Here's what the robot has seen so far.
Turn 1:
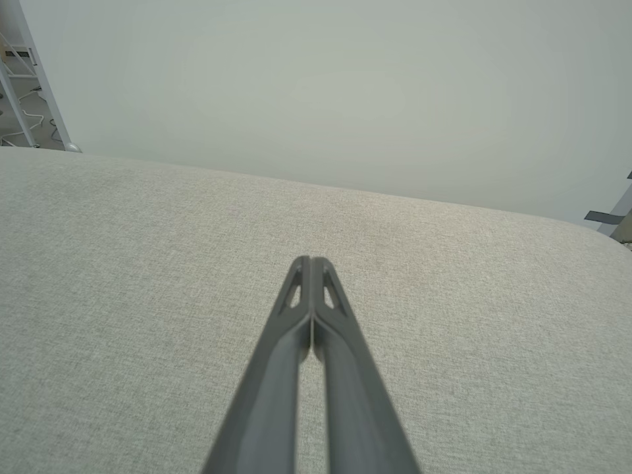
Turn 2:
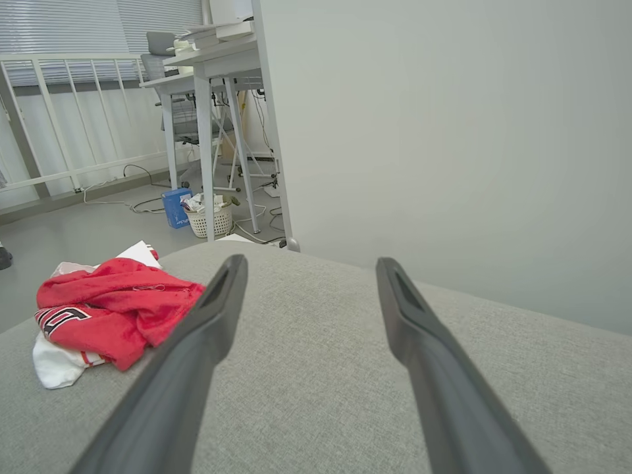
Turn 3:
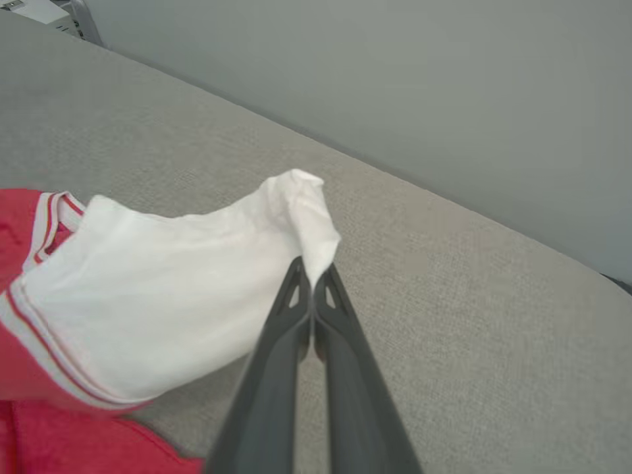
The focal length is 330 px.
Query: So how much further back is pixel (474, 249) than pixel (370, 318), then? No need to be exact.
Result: roughly 60 millimetres
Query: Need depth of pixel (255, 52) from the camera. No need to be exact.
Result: roughly 514 millimetres
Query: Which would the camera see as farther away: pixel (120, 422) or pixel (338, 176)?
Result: pixel (338, 176)
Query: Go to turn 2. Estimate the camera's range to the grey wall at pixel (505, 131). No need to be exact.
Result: roughly 470 millimetres
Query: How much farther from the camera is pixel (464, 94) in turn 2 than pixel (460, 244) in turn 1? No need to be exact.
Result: 120 millimetres
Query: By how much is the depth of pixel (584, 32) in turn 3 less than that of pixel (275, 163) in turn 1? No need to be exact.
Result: 364 millimetres
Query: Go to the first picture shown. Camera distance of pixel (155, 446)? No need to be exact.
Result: roughly 182 millimetres
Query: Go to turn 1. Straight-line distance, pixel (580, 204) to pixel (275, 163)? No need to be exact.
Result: roughly 581 millimetres
